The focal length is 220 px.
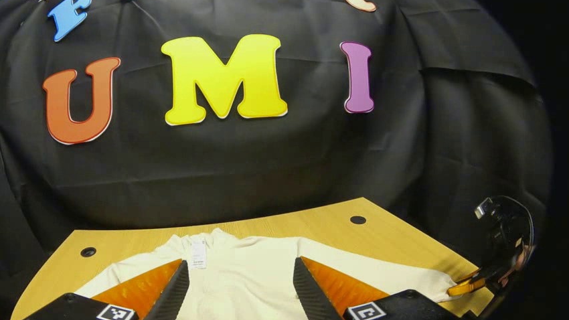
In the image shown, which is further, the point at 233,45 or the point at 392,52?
the point at 392,52

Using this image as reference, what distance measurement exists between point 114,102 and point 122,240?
45.6 centimetres

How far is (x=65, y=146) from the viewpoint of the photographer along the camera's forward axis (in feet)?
1.278

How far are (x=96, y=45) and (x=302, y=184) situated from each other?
0.857 meters

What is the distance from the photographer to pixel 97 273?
0.897 ft

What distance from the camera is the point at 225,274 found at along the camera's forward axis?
34.6cm

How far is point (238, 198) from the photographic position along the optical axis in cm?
62.1

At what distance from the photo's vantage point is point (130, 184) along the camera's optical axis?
1.631 feet

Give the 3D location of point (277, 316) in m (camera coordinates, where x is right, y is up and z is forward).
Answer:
(0.004, -0.261, 0.237)

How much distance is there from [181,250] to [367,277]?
43.7 cm

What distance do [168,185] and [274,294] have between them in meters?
0.439

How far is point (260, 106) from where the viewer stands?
59.2cm

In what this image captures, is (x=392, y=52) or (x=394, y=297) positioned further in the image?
(x=392, y=52)

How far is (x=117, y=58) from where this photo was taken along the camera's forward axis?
1.365 feet

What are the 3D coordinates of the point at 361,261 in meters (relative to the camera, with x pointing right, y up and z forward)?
(0.187, -0.254, 0.419)

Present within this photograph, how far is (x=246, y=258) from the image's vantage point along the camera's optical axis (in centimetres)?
40.8

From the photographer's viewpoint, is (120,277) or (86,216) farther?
(86,216)
